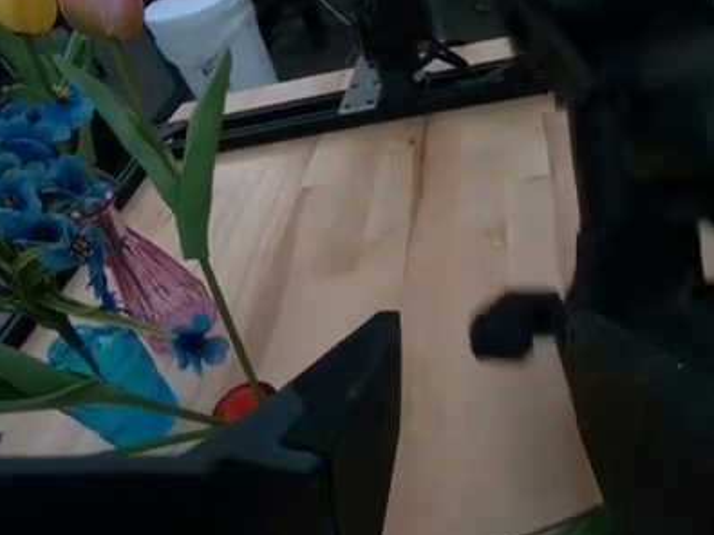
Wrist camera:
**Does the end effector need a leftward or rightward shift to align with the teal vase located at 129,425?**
left

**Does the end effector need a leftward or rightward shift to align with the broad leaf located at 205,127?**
left

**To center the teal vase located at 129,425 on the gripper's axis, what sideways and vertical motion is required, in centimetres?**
23.7 centimetres to the left, 21.9 centimetres down

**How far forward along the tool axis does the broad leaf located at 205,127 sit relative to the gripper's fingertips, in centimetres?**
17.3 centimetres

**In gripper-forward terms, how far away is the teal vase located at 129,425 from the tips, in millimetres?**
258 millimetres

